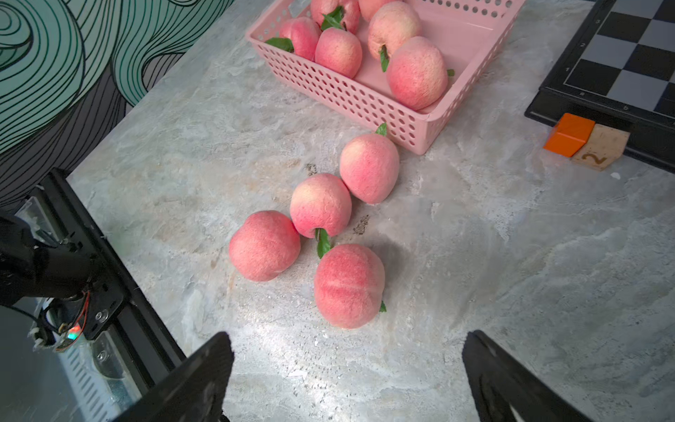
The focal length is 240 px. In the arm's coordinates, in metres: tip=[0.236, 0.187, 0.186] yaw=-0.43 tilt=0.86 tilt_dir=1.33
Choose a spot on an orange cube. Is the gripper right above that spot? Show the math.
Orange cube: at (570, 134)
Going straight down, the gripper lands at: (379, 322)
Gap right in the picture ≈ 0.219 m
Gap up in the picture ≈ 0.180 m
Picture right, in the arm's axes = (cos(yaw), sin(yaw)) = (cos(-0.43), sin(-0.43)) = (0.909, -0.417)
Picture up, in the arm's axes = (-sin(yaw), cos(yaw)) = (0.417, 0.909)
Move = gap right · picture right + gap up · picture up = 0.219 · (0.909, -0.417) + 0.180 · (0.417, 0.909) = (0.274, 0.072) m
Target = tip + move = (0.236, 0.187) + (0.274, 0.072) = (0.510, 0.259) m
Distance to move = √(0.274² + 0.072²) = 0.283 m
Lined up (within 0.02 m)? 0.283 ≥ 0.02, so no
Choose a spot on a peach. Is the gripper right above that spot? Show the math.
Peach: at (265, 241)
Going straight down, the gripper lands at: (379, 322)
Gap right in the picture ≈ -0.113 m
Gap up in the picture ≈ 0.077 m
Picture right, in the arm's axes = (cos(yaw), sin(yaw)) = (cos(-0.43), sin(-0.43)) = (0.909, -0.417)
Picture up, in the arm's axes = (-sin(yaw), cos(yaw)) = (0.417, 0.909)
Move = gap right · picture right + gap up · picture up = -0.113 · (0.909, -0.417) + 0.077 · (0.417, 0.909) = (-0.071, 0.117) m
Target = tip + move = (0.236, 0.187) + (-0.071, 0.117) = (0.165, 0.304) m
Distance to move = √((-0.071)² + 0.117²) = 0.137 m
Lined up (within 0.02 m)? 0.137 ≥ 0.02, so no
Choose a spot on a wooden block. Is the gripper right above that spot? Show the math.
Wooden block: at (603, 148)
Going straight down, the gripper lands at: (379, 322)
Gap right in the picture ≈ 0.241 m
Gap up in the picture ≈ 0.158 m
Picture right, in the arm's axes = (cos(yaw), sin(yaw)) = (cos(-0.43), sin(-0.43)) = (0.909, -0.417)
Picture up, in the arm's axes = (-sin(yaw), cos(yaw)) = (0.417, 0.909)
Move = gap right · picture right + gap up · picture up = 0.241 · (0.909, -0.417) + 0.158 · (0.417, 0.909) = (0.285, 0.043) m
Target = tip + move = (0.236, 0.187) + (0.285, 0.043) = (0.521, 0.230) m
Distance to move = √(0.285² + 0.043²) = 0.288 m
Lined up (within 0.02 m)? 0.288 ≥ 0.02, so no
